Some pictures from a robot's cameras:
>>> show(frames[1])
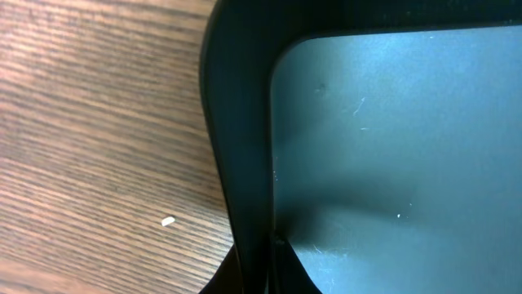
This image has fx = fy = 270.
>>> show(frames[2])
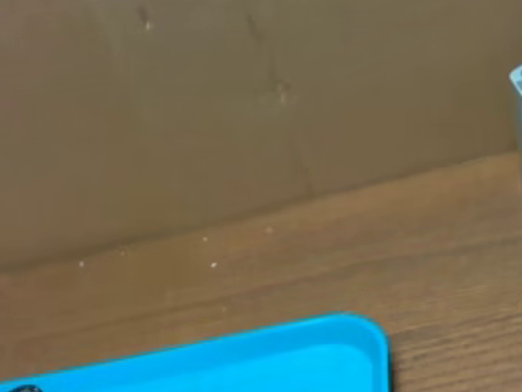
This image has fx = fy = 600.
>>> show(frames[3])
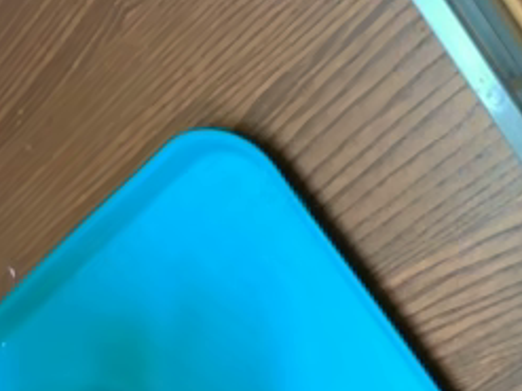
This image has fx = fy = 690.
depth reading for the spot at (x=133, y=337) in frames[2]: 529 mm
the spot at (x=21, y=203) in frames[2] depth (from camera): 736 mm
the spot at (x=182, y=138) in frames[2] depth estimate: 654 mm
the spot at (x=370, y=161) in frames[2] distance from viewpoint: 622 mm
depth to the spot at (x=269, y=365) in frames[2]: 418 mm
